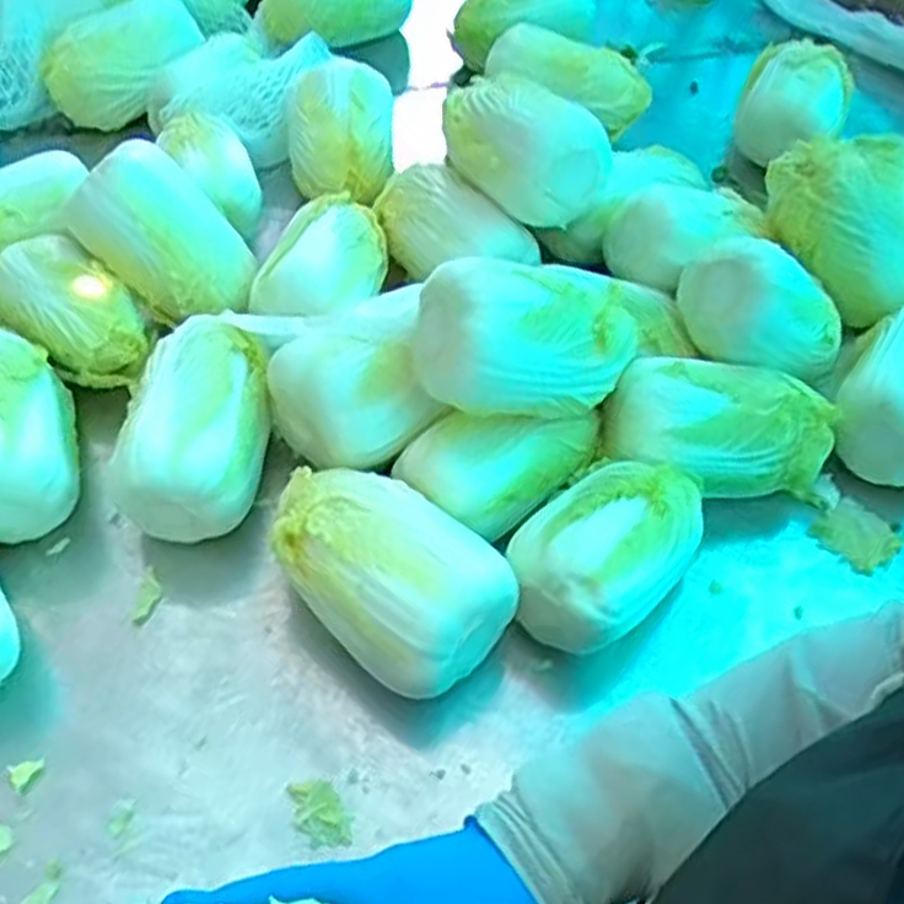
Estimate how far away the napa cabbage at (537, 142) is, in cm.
80.2
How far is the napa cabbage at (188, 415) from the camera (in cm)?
68.4
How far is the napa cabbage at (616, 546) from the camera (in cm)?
65.8
